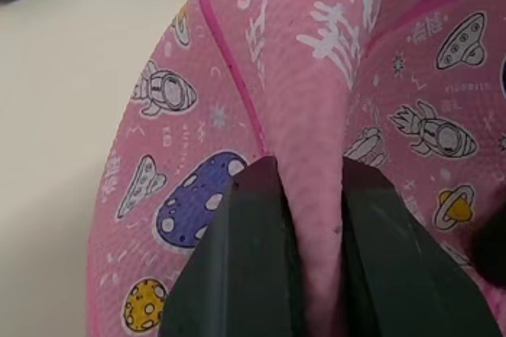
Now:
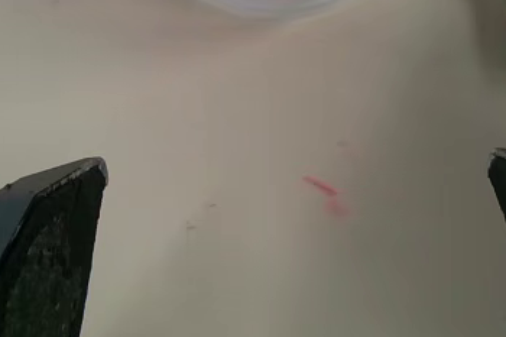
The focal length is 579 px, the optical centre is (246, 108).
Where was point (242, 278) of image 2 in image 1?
out of view
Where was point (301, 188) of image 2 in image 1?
out of view
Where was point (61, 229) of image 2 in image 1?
on the gripper
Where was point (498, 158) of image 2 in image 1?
on the gripper
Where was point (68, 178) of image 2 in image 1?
on the gripper
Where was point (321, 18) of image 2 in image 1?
out of view
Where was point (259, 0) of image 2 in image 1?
out of view
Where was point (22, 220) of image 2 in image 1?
on the gripper
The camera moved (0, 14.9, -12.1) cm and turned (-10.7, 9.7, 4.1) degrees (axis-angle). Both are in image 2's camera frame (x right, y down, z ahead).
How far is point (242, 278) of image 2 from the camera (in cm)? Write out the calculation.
Match in image 1: out of view, so can't triangulate
Depth ≈ 19.2 cm
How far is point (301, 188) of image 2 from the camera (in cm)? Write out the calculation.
Match in image 1: out of view, so can't triangulate
Depth ≈ 22.6 cm
